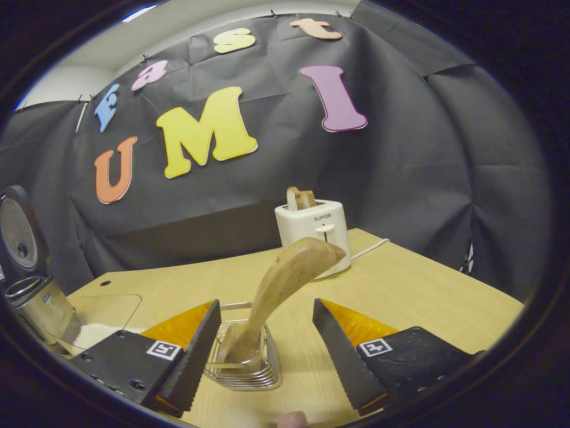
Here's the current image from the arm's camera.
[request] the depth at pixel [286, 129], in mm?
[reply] about 546 mm
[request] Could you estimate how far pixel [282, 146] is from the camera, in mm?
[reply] about 556 mm
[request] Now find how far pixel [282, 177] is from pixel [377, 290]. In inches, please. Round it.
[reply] about 17 in
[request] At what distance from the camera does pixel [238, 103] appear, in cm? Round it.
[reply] about 55 cm
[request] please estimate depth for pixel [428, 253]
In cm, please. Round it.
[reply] about 57 cm
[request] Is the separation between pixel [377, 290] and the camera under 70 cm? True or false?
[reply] true
